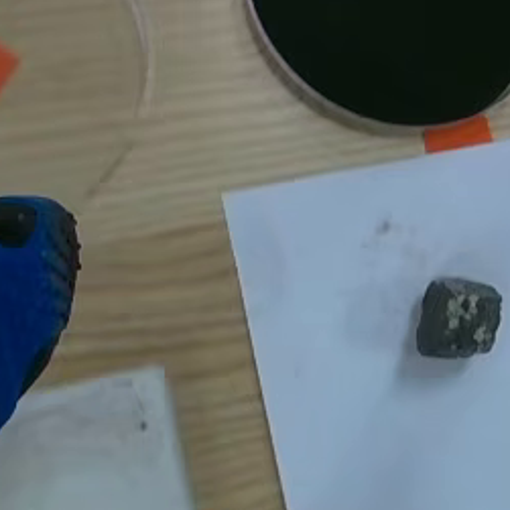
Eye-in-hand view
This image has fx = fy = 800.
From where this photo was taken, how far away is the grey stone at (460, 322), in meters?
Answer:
About 0.194 meters from the camera.
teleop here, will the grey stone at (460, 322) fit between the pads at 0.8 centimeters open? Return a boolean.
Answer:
False
